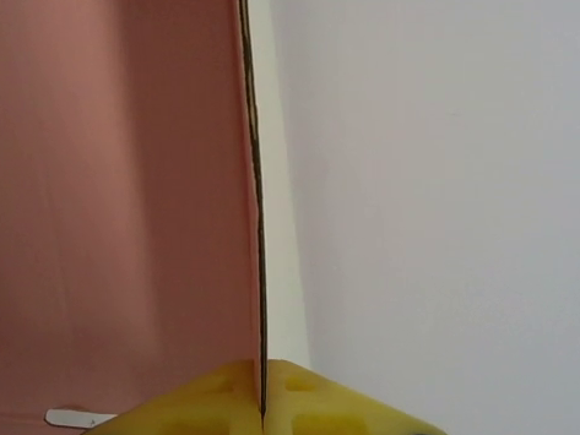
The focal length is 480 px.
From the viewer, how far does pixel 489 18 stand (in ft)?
1.322

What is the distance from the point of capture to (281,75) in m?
0.460

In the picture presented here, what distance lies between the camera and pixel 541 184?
44.5 centimetres

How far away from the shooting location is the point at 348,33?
43.3 centimetres

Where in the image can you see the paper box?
(65,174)

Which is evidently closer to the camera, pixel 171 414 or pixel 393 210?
pixel 171 414

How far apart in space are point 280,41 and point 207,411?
42.5cm

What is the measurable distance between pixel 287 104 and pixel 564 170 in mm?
255

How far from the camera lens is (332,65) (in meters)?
0.447

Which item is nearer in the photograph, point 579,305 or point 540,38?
point 540,38

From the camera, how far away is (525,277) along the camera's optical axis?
0.481 m

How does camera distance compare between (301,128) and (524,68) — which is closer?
(524,68)

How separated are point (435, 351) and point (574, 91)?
28.9 cm

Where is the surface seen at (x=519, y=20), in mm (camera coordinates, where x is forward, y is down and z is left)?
(398, -162, -187)

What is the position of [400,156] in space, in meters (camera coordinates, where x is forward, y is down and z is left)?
(0.465, -0.059, -0.104)

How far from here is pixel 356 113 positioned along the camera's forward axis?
459mm

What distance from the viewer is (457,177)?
45.9 centimetres

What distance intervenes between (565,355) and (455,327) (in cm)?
10.5
